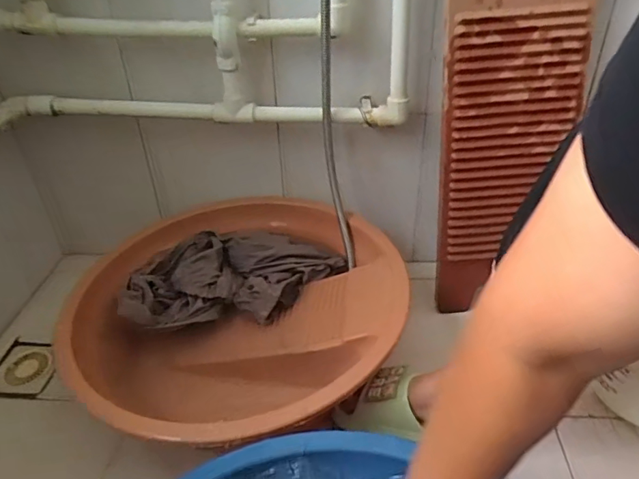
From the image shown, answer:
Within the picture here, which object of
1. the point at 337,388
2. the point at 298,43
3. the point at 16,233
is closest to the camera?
the point at 337,388

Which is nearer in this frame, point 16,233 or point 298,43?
point 298,43

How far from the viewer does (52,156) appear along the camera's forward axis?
0.905 metres

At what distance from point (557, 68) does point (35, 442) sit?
3.076ft

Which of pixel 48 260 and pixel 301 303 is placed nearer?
pixel 301 303

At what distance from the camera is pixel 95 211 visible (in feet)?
3.344

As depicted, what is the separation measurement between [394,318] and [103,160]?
626mm

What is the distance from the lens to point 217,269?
31.63 inches

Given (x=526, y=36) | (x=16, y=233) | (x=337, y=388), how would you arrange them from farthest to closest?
(x=16, y=233)
(x=526, y=36)
(x=337, y=388)

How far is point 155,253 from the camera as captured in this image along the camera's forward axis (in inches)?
34.58

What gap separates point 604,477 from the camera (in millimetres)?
623

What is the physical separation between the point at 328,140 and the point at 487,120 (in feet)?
0.825

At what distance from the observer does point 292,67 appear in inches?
31.14

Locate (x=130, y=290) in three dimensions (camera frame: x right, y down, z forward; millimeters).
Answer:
(-279, 75, 742)

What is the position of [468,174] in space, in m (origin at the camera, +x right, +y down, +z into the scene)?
(0.225, -0.098, 0.758)

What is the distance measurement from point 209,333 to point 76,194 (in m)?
0.450

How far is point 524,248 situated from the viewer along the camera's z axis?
0.287 meters

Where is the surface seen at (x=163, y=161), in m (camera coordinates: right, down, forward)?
(-0.295, -0.148, 0.951)

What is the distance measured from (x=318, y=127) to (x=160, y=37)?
280 mm

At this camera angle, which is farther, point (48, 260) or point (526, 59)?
point (48, 260)

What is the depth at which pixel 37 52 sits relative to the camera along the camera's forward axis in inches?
32.24

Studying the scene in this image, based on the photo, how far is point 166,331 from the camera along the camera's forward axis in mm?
753

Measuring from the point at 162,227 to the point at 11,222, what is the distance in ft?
0.836
